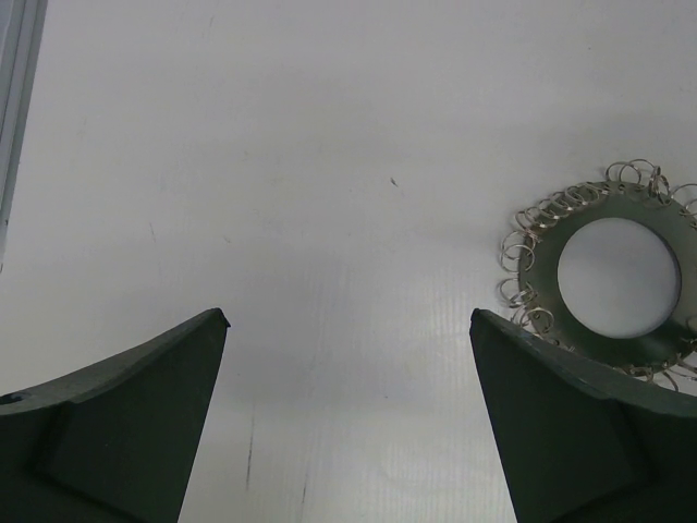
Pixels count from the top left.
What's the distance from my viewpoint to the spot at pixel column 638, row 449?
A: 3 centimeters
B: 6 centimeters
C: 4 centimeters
B
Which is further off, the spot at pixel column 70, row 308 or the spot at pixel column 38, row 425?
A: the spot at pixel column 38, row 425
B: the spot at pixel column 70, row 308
B
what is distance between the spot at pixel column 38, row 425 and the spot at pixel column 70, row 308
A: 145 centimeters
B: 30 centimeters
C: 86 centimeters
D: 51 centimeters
B
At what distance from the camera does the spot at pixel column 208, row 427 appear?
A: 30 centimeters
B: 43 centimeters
A
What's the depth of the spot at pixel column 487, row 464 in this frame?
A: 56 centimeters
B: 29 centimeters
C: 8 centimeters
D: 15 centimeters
B
